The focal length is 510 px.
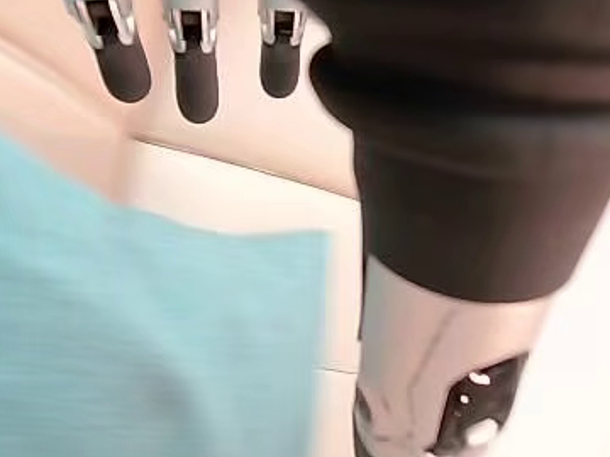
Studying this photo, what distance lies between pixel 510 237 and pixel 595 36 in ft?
0.075

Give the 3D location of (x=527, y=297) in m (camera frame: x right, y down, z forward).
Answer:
(0.028, 0.009, 0.067)

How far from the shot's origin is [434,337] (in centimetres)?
7.1

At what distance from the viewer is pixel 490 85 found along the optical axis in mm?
56

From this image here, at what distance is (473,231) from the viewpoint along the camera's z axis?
0.201ft

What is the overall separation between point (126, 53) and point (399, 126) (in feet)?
0.407

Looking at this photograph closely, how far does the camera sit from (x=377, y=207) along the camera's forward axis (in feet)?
0.224

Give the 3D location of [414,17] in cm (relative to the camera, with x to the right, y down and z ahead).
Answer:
(1.2, -2.3, 5.5)

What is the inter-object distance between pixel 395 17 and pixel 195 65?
13.2 cm

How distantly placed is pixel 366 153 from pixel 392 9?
0.018 metres

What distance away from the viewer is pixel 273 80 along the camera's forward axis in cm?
17.3

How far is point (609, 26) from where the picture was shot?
52 mm

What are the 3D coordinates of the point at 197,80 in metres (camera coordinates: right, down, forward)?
(-0.038, -0.052, 0.178)

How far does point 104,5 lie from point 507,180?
0.119 meters

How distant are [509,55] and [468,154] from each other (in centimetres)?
1.1

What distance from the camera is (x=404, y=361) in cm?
7.6

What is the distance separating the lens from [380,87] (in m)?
0.060

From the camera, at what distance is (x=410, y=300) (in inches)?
2.75
